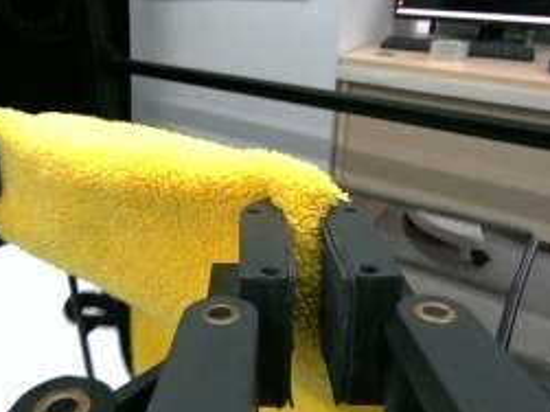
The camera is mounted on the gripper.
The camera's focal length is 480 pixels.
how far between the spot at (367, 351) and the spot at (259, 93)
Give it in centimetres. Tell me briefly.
Close to 117.7 centimetres.
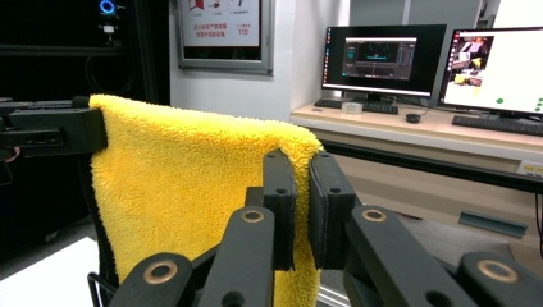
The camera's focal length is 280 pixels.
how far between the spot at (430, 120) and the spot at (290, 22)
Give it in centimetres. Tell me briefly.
Close to 79.7 centimetres.
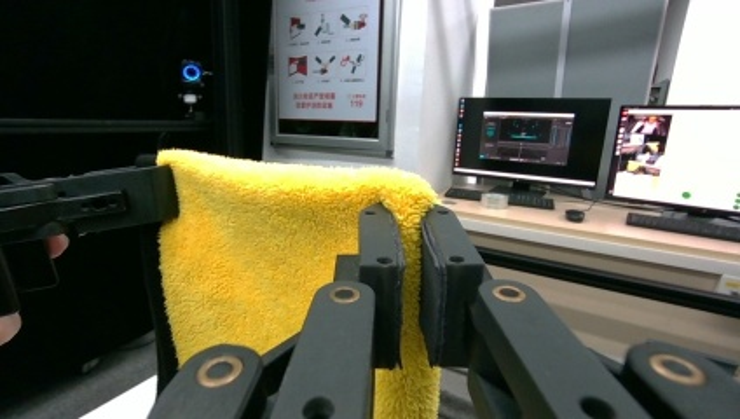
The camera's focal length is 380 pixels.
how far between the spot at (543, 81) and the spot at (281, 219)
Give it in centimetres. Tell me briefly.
Close to 193.1 centimetres.
